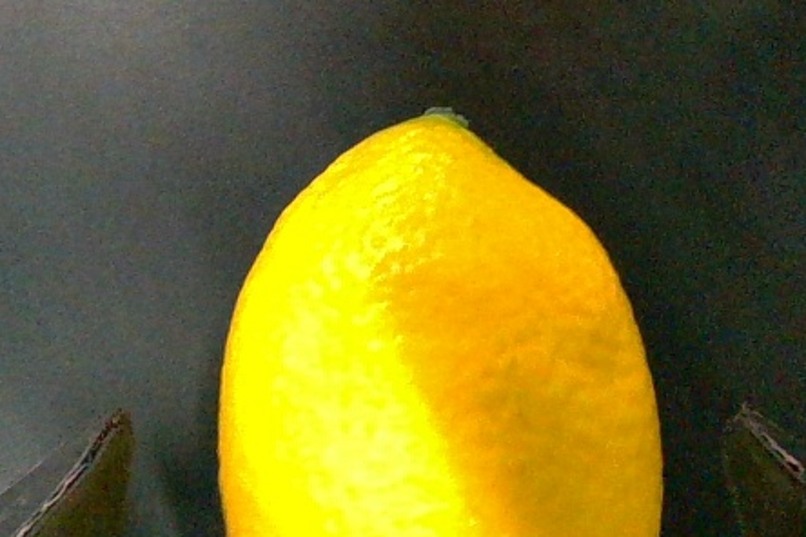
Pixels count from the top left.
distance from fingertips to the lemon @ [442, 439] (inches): 0.9
